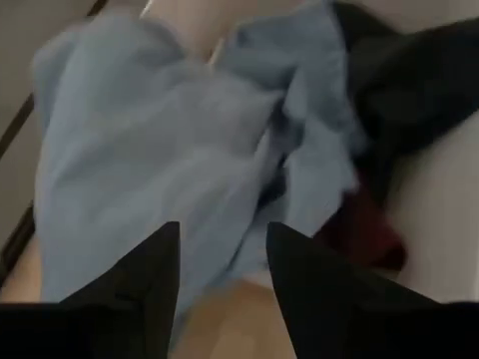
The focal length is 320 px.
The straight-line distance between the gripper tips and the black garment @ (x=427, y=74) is 0.256 m.
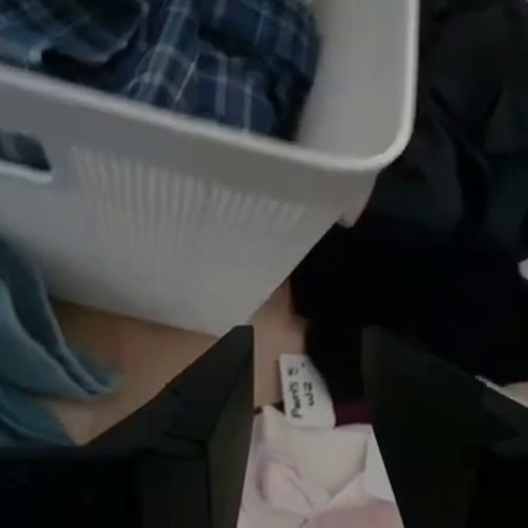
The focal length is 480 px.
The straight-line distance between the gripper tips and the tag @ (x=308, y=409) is 0.215 m.
